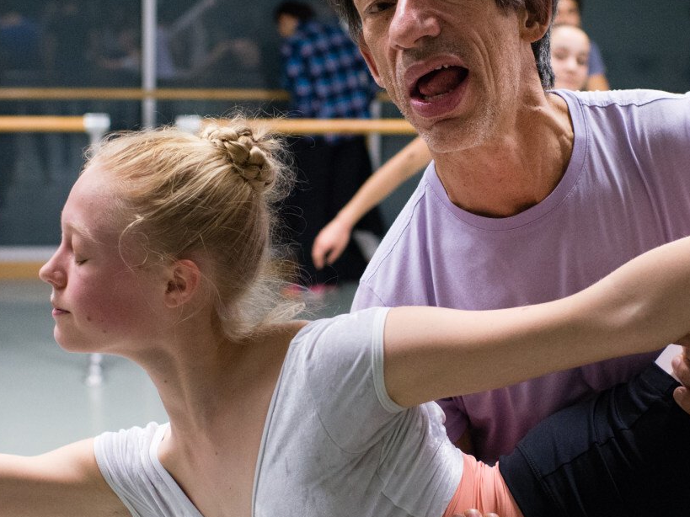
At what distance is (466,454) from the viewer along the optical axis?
1.53 m

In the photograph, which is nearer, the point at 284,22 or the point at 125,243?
the point at 125,243

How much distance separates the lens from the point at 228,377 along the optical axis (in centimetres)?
141

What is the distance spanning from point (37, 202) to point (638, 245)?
740 centimetres

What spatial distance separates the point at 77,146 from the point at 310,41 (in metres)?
1.71

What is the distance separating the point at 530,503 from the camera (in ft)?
4.51

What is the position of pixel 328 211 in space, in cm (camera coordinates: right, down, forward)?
(-9, -27, 791)

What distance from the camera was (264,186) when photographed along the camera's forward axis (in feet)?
4.84

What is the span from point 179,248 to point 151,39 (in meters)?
7.28

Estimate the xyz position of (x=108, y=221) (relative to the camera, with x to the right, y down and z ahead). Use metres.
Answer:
(-0.24, -0.04, 1.38)

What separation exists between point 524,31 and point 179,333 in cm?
53

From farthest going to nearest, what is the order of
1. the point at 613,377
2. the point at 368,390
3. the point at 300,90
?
1. the point at 300,90
2. the point at 613,377
3. the point at 368,390

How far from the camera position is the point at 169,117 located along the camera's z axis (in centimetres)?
848

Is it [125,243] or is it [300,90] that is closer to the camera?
[125,243]

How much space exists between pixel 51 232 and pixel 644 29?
4.03 metres

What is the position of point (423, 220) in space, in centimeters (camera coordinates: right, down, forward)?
(9, -5, 160)

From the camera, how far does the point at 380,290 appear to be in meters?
1.58

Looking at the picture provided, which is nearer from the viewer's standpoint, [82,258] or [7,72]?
[82,258]

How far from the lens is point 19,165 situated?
332 inches

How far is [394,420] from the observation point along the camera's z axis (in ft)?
4.27

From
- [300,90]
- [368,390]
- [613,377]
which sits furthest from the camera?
[300,90]

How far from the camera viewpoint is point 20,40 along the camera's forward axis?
8.41 meters

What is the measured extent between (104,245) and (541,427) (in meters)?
0.50
